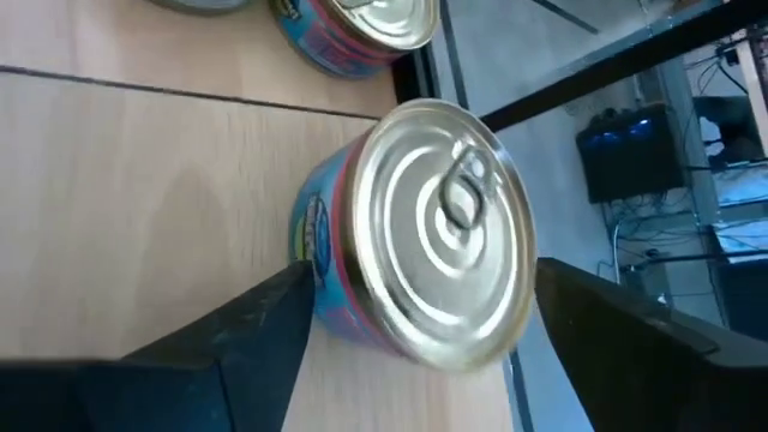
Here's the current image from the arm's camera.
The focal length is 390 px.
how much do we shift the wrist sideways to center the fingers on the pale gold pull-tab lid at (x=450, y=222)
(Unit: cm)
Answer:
Right: 1.0 centimetres.
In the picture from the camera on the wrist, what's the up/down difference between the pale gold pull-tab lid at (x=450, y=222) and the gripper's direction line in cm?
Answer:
Up: 1.2 centimetres.
